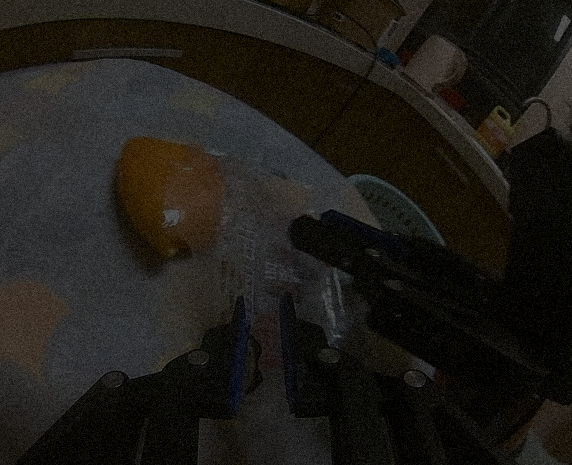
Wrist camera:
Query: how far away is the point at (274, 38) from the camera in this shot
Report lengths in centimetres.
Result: 34.2
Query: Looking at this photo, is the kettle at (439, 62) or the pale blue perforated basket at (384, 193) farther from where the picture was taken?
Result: kettle
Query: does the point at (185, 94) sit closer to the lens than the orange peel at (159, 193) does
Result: no
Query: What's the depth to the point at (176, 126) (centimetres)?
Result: 20.1
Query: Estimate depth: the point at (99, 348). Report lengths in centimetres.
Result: 9.4
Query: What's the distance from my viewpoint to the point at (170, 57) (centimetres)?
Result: 28.1
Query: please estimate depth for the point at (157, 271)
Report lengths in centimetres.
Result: 13.1
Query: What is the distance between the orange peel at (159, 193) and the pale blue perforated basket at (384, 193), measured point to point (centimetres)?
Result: 45.3
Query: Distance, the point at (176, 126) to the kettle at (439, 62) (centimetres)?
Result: 95.8
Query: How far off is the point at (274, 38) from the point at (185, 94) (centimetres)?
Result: 20.7
